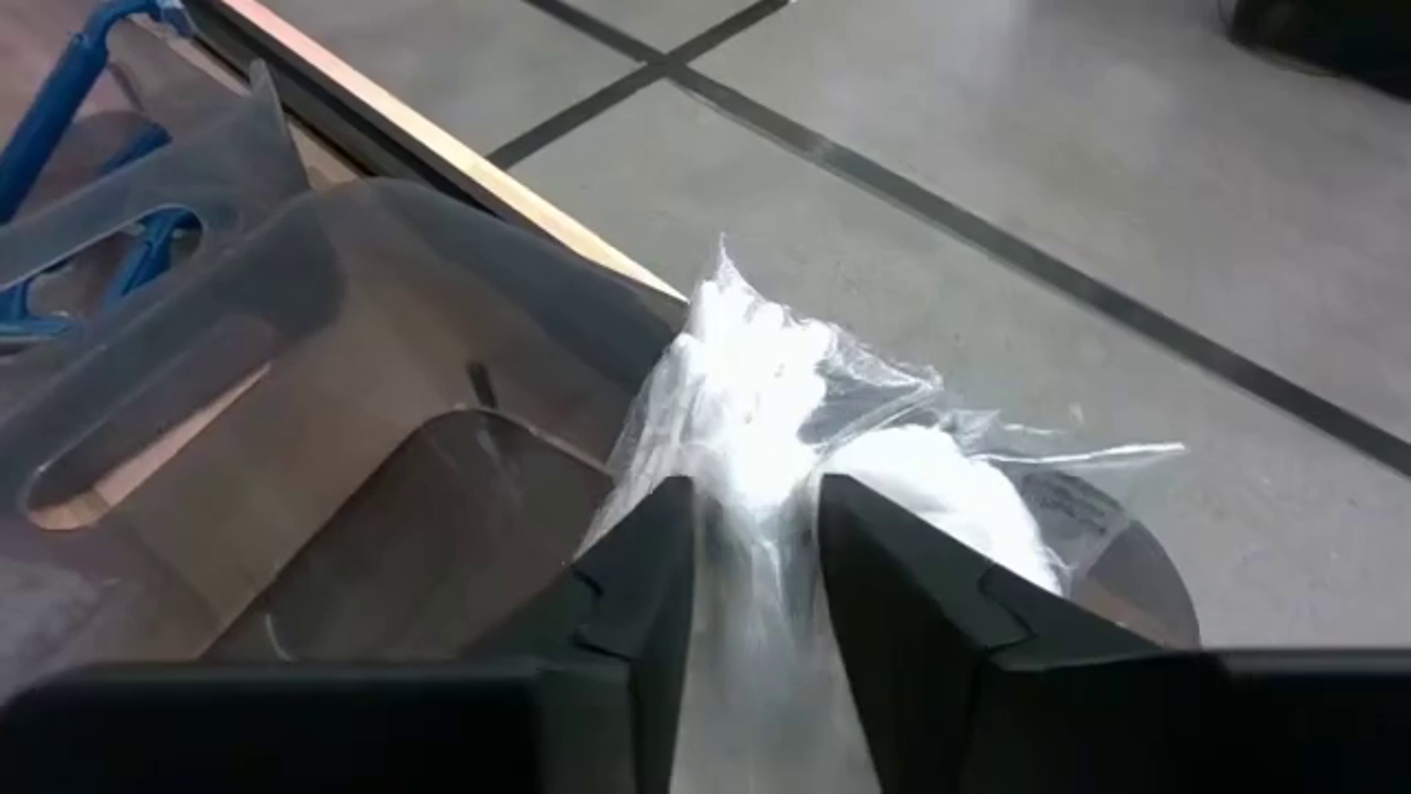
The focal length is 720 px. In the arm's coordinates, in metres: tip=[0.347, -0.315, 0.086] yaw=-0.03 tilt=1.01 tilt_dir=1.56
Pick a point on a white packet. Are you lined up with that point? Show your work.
White packet: pixel (827, 451)
Where the gripper would land, going straight down: (768, 512)
Offset right in the picture ≈ 0.010 m
Offset up in the picture ≈ 0.010 m
Picture right, in the arm's axes = (cos(yaw), sin(yaw)) = (cos(-0.03), sin(-0.03)) = (1.000, -0.030)
Picture up, in the arm's axes = (-sin(yaw), cos(yaw)) = (0.030, 1.000)
Move = offset right × picture right + offset up × picture up = 0.010 × (1.000, -0.030) + 0.010 × (0.030, 1.000) = (0.010, 0.010) m
New position = tip + move = (0.347, -0.315) + (0.010, 0.010) = (0.357, -0.305) m
Distance to move = √(0.010² + 0.010²) = 0.014 m
Lined up (within 0.02 m)? 0.014 < 0.02, so yes
